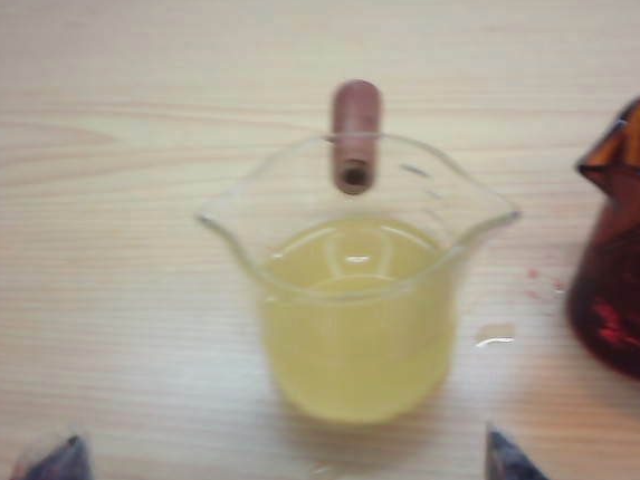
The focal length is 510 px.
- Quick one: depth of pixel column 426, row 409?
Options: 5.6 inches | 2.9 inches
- 5.6 inches
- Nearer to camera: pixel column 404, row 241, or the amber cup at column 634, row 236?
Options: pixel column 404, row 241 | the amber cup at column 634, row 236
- the amber cup at column 634, row 236
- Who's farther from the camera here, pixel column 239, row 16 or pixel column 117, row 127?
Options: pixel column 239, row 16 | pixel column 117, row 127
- pixel column 239, row 16
